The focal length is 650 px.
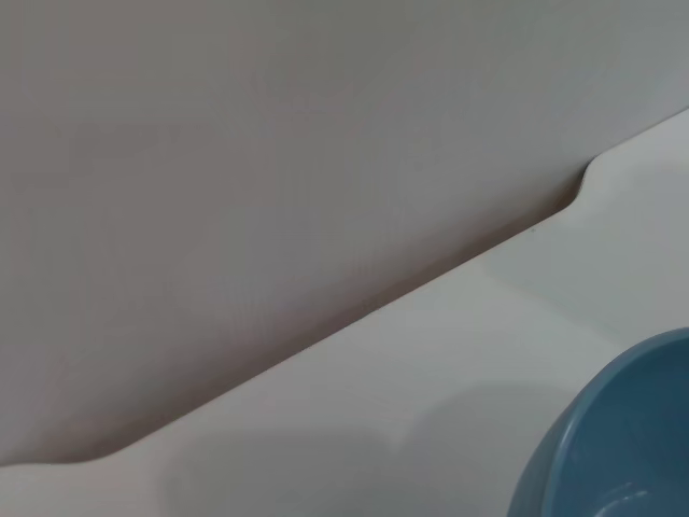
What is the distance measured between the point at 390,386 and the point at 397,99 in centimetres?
14.3

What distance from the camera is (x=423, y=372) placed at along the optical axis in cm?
34.2

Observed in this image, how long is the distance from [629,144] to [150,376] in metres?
0.346

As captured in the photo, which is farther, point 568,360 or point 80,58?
point 568,360

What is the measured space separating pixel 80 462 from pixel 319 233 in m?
0.170

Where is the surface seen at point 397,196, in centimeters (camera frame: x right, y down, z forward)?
(3.2, -3.4, 34.5)

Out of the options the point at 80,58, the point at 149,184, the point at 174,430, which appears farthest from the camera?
the point at 174,430

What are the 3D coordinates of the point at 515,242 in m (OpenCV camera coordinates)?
(0.107, -0.011, 0.398)

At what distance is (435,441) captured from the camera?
0.318 m

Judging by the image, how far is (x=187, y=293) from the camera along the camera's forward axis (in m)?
0.304

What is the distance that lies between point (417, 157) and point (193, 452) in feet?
0.594

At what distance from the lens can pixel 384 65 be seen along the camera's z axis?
0.274m

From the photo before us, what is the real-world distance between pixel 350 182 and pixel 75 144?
0.133 metres

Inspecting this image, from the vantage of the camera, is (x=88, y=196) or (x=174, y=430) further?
(x=174, y=430)

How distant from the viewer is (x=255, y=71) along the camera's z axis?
23.9 cm

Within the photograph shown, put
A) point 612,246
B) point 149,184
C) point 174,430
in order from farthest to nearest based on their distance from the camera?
point 612,246 → point 174,430 → point 149,184

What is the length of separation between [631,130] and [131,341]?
0.350 m

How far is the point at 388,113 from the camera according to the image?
0.970ft

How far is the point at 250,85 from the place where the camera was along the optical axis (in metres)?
0.242

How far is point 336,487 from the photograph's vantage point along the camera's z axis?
30.3 cm

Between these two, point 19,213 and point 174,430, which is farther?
point 174,430

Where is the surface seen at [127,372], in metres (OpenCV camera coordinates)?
(-0.101, 0.054, 0.319)

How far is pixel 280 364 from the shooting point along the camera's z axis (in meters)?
0.346
